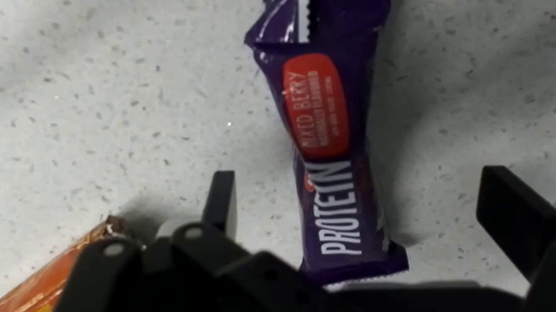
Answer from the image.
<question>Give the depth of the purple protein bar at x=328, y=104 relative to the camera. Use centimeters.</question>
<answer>14.9 cm</answer>
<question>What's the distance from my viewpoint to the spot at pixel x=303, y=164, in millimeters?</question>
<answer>168 mm</answer>
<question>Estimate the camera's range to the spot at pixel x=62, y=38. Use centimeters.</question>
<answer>15.9 cm</answer>
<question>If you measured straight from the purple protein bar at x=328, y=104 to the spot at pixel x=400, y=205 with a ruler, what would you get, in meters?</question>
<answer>0.083 m</answer>
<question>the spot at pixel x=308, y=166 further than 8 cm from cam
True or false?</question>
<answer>True</answer>
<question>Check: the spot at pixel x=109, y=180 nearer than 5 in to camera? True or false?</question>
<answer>False</answer>
